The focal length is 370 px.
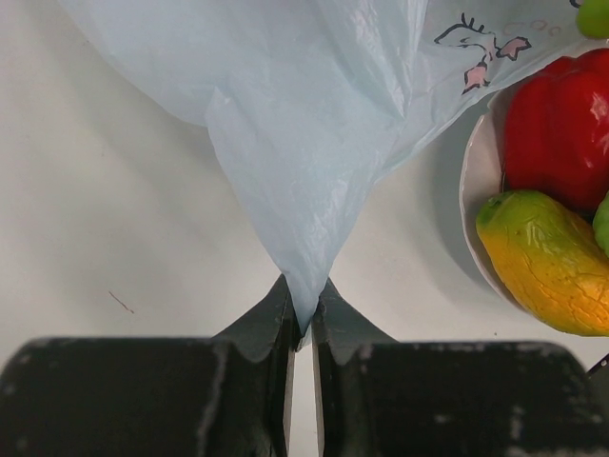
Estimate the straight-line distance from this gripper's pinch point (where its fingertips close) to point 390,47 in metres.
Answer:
0.124

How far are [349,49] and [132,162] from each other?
7.14 inches

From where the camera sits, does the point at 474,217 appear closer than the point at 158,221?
Yes

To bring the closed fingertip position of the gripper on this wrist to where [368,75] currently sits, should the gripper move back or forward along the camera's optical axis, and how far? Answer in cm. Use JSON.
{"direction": "forward", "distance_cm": 3.5}

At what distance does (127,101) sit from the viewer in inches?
10.71

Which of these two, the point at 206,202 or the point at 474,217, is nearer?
the point at 474,217

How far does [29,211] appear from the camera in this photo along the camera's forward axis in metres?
0.279

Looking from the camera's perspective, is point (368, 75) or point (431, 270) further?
point (431, 270)

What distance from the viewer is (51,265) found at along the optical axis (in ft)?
0.932

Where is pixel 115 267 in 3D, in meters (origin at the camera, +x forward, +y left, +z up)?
(0.286, 0.149, -0.028)

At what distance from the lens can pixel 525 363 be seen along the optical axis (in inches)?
1.32

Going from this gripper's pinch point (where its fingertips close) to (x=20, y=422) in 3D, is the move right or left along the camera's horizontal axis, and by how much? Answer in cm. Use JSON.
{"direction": "left", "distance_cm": 2.2}

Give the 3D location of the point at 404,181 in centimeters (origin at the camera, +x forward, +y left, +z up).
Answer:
(28.6, -7.5, 3.9)

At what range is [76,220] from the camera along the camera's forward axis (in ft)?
0.921

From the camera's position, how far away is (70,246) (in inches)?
11.14

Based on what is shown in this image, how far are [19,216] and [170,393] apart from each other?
12.73 inches

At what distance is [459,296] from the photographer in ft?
0.978

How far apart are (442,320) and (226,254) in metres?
0.181

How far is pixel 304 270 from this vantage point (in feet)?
0.395

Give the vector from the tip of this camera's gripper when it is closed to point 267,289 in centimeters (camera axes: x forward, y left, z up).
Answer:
(14.3, 3.0, -2.8)

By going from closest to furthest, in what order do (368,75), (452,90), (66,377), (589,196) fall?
(66,377)
(368,75)
(589,196)
(452,90)

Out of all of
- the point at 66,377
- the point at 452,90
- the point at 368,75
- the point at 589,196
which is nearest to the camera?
the point at 66,377

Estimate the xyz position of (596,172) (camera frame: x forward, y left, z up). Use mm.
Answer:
(202, -158, 32)

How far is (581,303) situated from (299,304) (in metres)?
0.181

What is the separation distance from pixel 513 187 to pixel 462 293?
9.5 cm

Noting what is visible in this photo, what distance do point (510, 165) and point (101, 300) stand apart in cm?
31.4

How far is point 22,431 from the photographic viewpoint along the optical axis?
30mm
